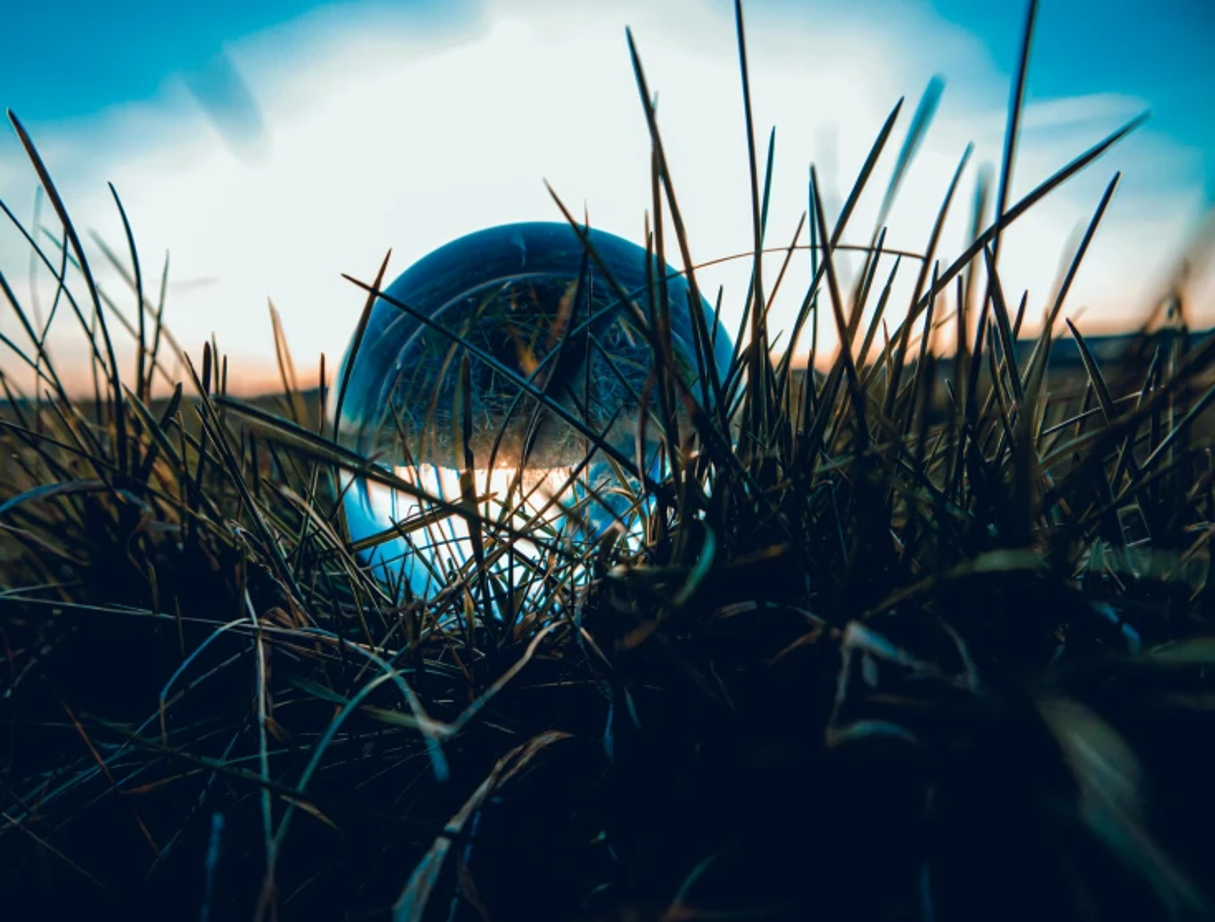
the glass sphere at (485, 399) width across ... 8.0cm
